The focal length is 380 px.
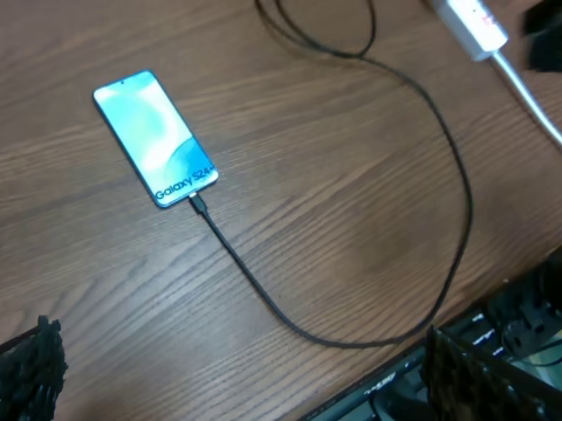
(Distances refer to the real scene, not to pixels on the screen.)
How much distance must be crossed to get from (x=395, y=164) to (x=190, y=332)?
12.75 inches

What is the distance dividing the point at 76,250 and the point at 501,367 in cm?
36.9

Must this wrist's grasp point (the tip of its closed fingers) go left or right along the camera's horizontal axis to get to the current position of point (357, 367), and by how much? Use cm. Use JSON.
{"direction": "right", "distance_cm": 8.8}

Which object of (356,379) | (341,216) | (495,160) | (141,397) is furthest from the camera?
(495,160)

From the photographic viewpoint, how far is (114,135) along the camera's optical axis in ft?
1.317

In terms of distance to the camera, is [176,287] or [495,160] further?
[495,160]

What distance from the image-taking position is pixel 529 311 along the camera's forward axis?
0.443 meters

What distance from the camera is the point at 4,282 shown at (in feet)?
1.072

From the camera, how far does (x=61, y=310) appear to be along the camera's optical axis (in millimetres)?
334

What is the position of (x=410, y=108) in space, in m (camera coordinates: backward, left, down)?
(-0.541, -0.177, -0.141)

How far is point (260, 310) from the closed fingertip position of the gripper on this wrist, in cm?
30.3

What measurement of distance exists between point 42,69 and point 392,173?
0.432m

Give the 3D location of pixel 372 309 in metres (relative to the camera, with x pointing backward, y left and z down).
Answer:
(-0.427, -0.100, 0.109)

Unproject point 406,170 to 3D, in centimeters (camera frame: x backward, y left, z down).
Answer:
(-50.3, -16.0, -5.2)

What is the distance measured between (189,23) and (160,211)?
0.257 metres

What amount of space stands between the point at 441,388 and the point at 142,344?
317mm

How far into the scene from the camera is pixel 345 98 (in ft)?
1.683

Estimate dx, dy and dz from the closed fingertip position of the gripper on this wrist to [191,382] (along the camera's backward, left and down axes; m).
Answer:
(-0.255, 0.075, 0.128)

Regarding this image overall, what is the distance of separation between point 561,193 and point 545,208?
44 millimetres

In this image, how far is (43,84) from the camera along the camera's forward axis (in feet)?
1.301

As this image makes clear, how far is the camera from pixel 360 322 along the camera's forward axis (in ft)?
1.372

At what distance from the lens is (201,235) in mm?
396

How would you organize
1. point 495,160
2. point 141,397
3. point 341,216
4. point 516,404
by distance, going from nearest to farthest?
point 516,404 → point 141,397 → point 341,216 → point 495,160

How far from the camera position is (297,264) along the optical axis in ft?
1.370

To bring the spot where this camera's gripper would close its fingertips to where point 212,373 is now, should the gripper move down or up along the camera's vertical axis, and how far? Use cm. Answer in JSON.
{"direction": "down", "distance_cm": 12.2}

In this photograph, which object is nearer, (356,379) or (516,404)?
(516,404)

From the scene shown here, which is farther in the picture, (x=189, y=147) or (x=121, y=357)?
(x=189, y=147)
